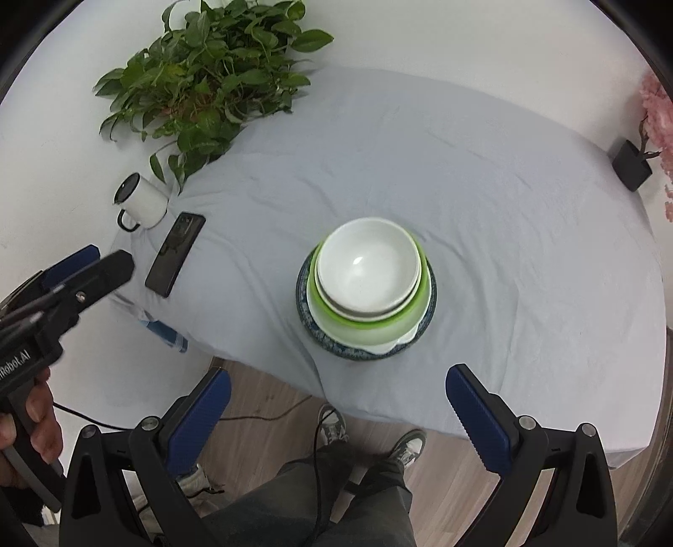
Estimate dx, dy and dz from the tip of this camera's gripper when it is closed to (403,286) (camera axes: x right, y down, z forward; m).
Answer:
(0.060, -0.040, 0.100)

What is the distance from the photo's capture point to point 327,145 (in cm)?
41.0

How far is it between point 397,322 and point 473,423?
0.518 ft

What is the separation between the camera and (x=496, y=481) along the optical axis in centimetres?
68.2

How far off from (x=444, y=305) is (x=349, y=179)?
237 millimetres

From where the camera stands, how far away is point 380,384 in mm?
281

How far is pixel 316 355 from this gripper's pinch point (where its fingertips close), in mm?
175

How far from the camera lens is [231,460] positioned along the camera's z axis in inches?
35.33

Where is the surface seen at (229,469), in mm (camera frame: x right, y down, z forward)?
(-484, 813, 885)

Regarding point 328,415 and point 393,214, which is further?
point 328,415

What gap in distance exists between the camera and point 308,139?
42.4cm

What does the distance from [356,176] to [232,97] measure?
1.116ft

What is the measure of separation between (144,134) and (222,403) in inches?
19.36

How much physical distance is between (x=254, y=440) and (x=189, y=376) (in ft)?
1.244

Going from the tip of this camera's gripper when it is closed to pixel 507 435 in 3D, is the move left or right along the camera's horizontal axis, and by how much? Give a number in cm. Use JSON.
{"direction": "right", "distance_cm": 5.3}

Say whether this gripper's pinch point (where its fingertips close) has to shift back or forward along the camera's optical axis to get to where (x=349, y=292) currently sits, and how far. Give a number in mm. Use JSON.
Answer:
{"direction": "forward", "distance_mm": 112}

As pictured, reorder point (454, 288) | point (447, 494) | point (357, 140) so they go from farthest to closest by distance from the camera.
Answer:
point (447, 494) → point (357, 140) → point (454, 288)

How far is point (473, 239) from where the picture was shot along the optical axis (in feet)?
1.042

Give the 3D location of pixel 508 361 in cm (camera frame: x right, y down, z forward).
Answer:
(21.6, 8.9, 26.2)

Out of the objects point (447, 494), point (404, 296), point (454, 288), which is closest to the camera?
point (404, 296)

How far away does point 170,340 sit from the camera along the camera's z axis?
2.124ft

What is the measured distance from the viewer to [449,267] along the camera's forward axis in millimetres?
312

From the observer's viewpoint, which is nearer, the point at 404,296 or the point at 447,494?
the point at 404,296

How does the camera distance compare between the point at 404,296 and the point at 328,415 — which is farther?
the point at 328,415

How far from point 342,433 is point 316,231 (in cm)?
75.9

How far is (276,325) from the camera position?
31.9cm

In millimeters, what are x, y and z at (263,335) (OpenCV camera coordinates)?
(-93, 57, 318)
